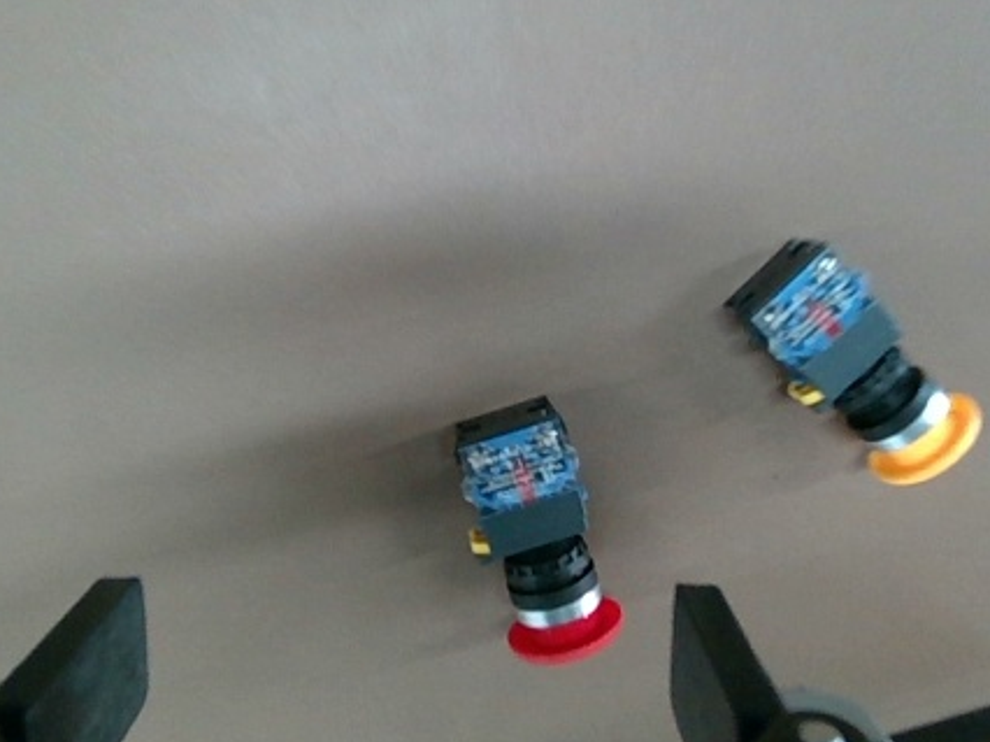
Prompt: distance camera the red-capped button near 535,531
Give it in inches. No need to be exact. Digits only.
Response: 11

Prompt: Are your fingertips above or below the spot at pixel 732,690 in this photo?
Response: above

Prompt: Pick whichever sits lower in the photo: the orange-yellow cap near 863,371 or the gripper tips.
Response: the gripper tips

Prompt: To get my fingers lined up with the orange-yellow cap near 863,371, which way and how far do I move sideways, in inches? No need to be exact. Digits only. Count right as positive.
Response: +5

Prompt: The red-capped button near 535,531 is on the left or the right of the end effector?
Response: right

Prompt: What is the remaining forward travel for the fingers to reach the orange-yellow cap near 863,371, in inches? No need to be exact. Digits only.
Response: 4

